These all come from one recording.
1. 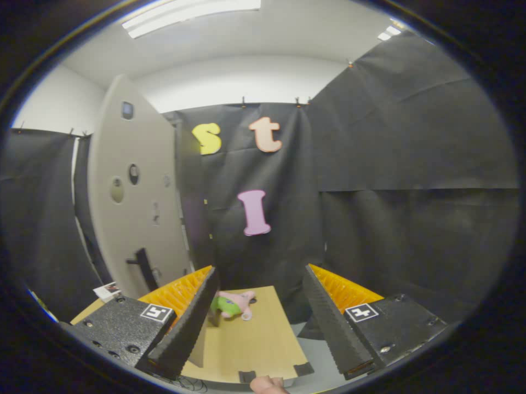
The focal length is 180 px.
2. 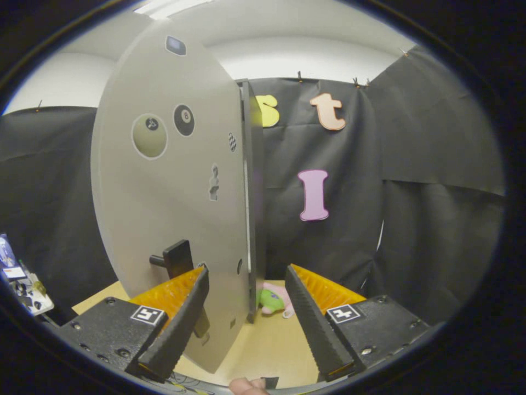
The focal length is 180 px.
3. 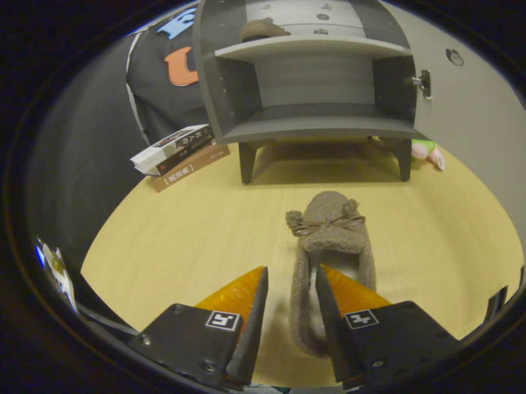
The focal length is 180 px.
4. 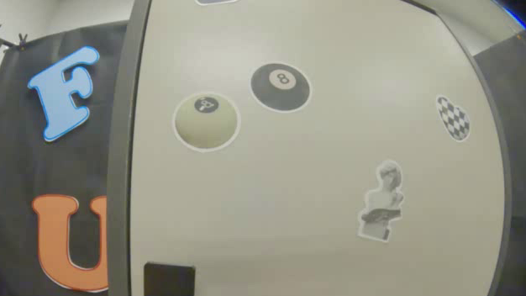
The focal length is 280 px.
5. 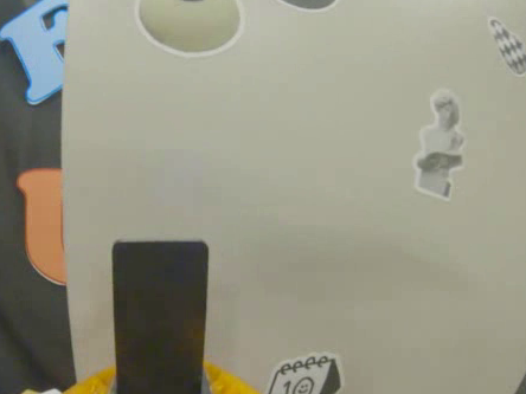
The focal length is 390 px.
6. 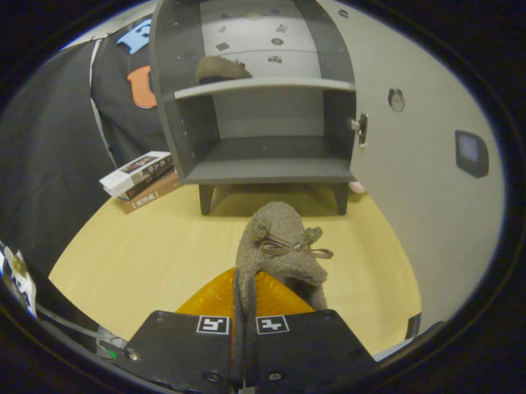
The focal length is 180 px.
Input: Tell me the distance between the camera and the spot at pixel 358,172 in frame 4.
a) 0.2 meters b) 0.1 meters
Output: a)
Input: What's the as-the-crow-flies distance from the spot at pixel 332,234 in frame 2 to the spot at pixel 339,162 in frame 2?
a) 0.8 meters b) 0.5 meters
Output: b)
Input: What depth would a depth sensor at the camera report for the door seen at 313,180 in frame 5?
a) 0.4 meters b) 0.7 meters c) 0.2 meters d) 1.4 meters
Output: c)
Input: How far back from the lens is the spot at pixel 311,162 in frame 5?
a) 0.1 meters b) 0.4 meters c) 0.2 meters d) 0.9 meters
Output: c)
